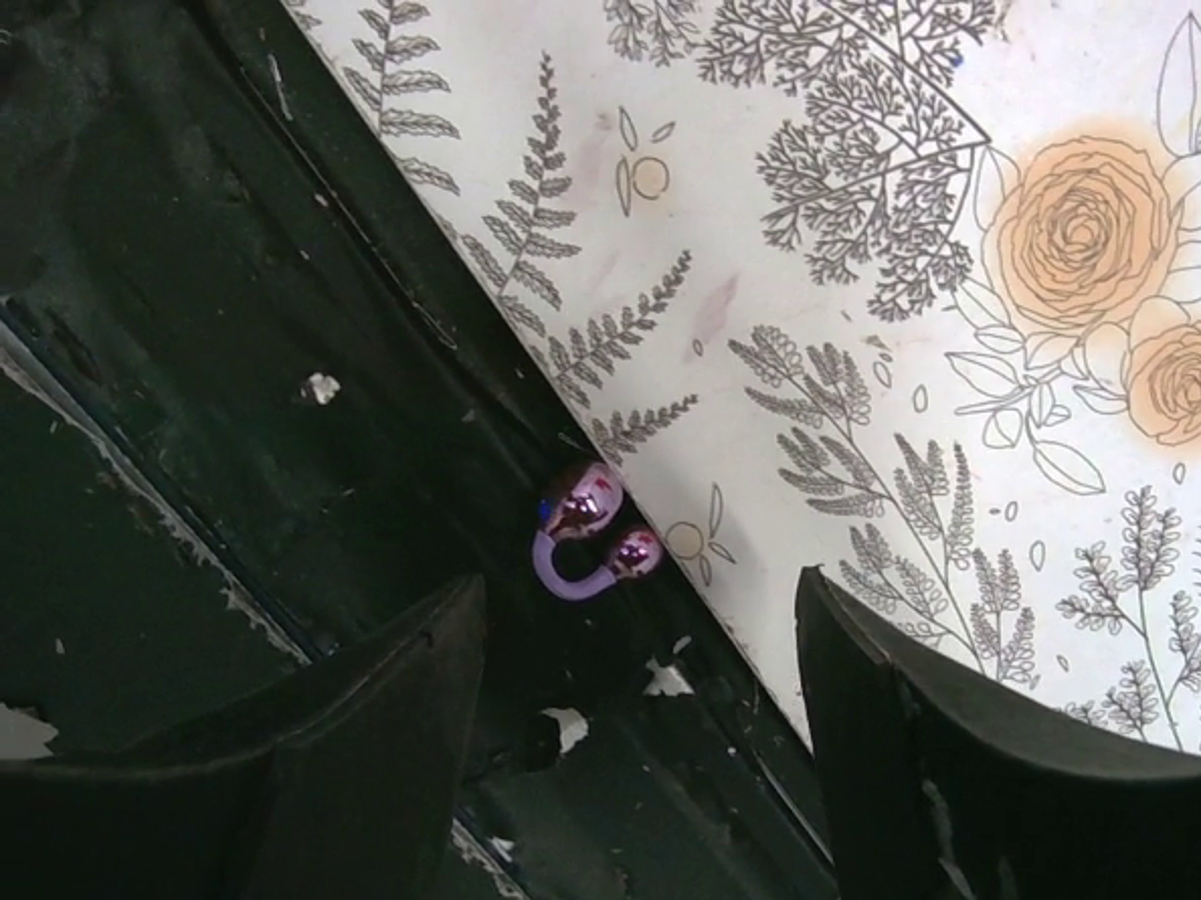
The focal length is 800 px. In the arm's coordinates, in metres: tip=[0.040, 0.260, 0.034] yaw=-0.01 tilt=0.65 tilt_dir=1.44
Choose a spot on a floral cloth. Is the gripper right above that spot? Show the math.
Floral cloth: at (904, 288)
Where the gripper would land: (633, 563)
Offset right in the image ≈ 0.056 m
Offset up in the image ≈ 0.058 m
Image right, in the arm's axes = (cos(yaw), sin(yaw)) = (cos(-0.01), sin(-0.01)) = (1.000, -0.010)
Image up, in the arm's axes = (-sin(yaw), cos(yaw)) = (0.010, 1.000)
Move = offset right × image right + offset up × image up = 0.056 × (1.000, -0.010) + 0.058 × (0.010, 1.000) = (0.057, 0.057) m
Goal = tip + move = (0.040, 0.260) + (0.057, 0.057) = (0.097, 0.317) m
Distance to move = √(0.057² + 0.057²) = 0.081 m
Lined up (within 0.02 m)? 0.081 ≥ 0.02, so no
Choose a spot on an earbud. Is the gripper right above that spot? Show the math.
Earbud: at (587, 496)
Where the gripper would land: (633, 563)
Offset right in the image ≈ -0.009 m
Offset up in the image ≈ 0.017 m
Image right, in the arm's axes = (cos(yaw), sin(yaw)) = (cos(-0.01), sin(-0.01)) = (1.000, -0.010)
Image up, in the arm's axes = (-sin(yaw), cos(yaw)) = (0.010, 1.000)
Move = offset right × image right + offset up × image up = -0.009 × (1.000, -0.010) + 0.017 × (0.010, 1.000) = (-0.009, 0.017) m
Goal = tip + move = (0.040, 0.260) + (-0.009, 0.017) = (0.031, 0.277) m
Distance to move = √((-0.009)² + 0.017²) = 0.019 m
Lined up (within 0.02 m)? 0.019 < 0.02, so yes
